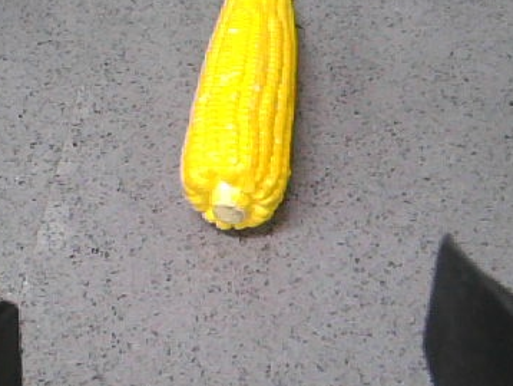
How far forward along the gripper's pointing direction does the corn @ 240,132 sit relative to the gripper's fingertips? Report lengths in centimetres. 19.5 cm or so.
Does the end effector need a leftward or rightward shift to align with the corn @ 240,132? The corn @ 240,132? right.
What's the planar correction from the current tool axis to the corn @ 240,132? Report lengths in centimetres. Move the gripper 1.1 cm to the right and 4.2 cm down.
